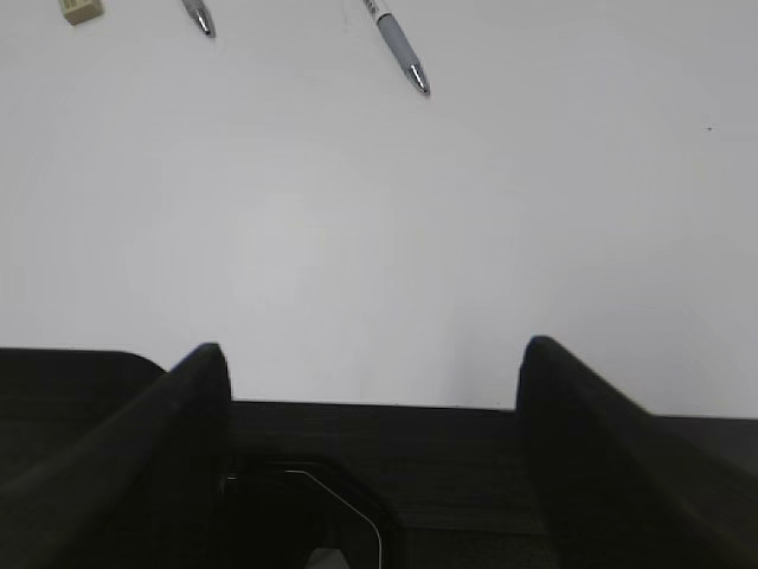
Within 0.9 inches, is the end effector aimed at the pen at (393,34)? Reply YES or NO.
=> NO
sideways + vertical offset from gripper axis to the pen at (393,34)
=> right 1.6 centimetres / up 5.3 centimetres
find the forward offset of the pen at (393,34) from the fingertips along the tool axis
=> 27.4 centimetres
